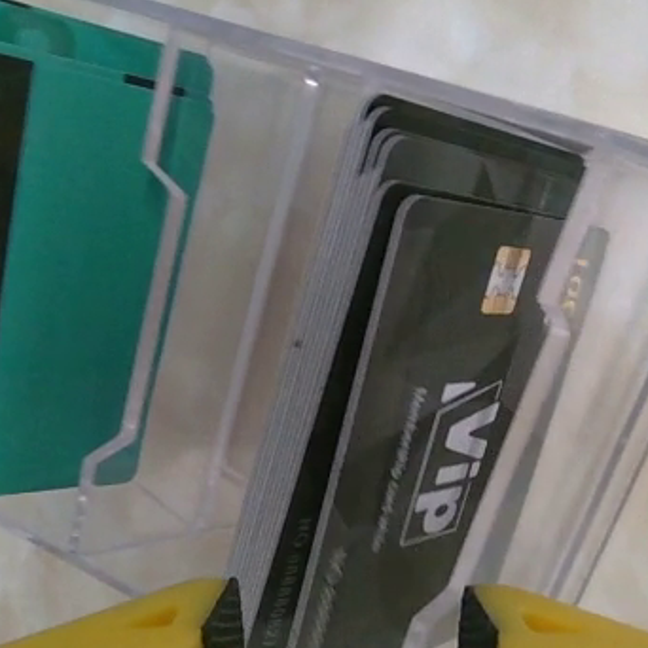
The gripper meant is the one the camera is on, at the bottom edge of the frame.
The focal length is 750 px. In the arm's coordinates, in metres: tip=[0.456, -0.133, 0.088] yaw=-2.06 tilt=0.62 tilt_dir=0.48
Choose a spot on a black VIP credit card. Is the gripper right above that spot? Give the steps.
Black VIP credit card: at (457, 326)
Where the gripper would land: (491, 505)
Offset right in the image: about 0.001 m
Offset up in the image: about 0.034 m
Image right, in the arm's axes = (cos(yaw), sin(yaw)) = (cos(-2.06), sin(-2.06)) = (-0.470, -0.883)
Image up, in the arm's axes = (-sin(yaw), cos(yaw)) = (0.883, -0.470)
Move = offset right * image right + offset up * image up = 0.001 * (-0.470, -0.883) + 0.034 * (0.883, -0.470) = (0.030, -0.017) m
Goal = tip + move = (0.456, -0.133) + (0.030, -0.017) = (0.486, -0.150) m
Distance to move = sqrt(0.030^2 + (-0.017)^2) = 0.034 m
Lined up (within 0.02 m)? 0.034 >= 0.02, so no
